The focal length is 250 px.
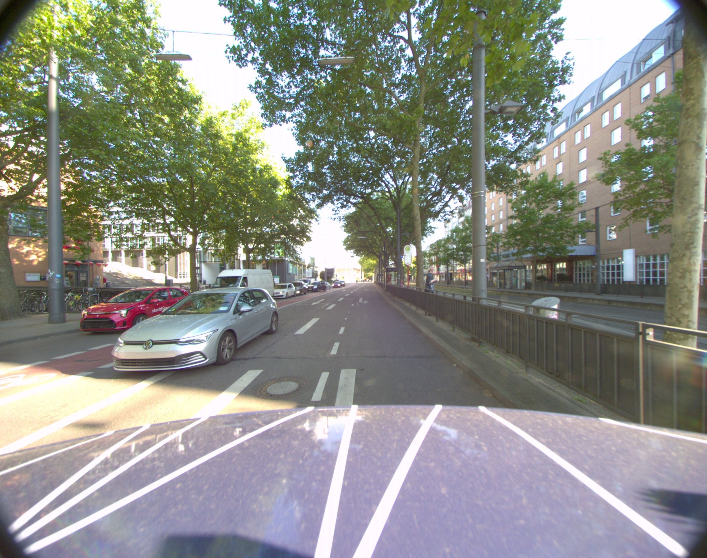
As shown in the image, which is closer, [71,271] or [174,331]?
[174,331]

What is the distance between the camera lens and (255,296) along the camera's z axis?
6766 mm

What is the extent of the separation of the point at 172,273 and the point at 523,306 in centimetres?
7237

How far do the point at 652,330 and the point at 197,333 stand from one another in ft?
42.5

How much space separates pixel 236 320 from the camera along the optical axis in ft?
17.3

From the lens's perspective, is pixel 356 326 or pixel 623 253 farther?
pixel 623 253

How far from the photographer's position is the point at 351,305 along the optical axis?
15919 mm

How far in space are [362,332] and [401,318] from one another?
2786 mm

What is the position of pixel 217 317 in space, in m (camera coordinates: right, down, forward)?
(-2.86, 0.73, 5.17)

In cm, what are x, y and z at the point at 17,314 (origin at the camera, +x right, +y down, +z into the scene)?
(-1456, 142, 1072)

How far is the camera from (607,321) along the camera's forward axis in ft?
31.5

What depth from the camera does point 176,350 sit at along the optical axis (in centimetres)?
399

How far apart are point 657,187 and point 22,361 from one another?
25.6 m

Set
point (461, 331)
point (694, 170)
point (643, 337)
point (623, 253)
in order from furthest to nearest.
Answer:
point (623, 253) > point (643, 337) > point (461, 331) > point (694, 170)

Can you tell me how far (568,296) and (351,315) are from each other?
1633cm

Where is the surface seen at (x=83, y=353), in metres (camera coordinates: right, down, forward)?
(-6.99, 1.84, 6.39)

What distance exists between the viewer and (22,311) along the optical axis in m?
10.9

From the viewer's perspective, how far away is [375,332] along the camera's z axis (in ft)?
25.5

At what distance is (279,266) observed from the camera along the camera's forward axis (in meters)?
59.3

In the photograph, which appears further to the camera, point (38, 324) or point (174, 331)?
point (38, 324)

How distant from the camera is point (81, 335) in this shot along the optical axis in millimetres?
7680

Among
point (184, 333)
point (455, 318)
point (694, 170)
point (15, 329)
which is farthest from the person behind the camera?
point (15, 329)

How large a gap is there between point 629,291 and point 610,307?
4.15m
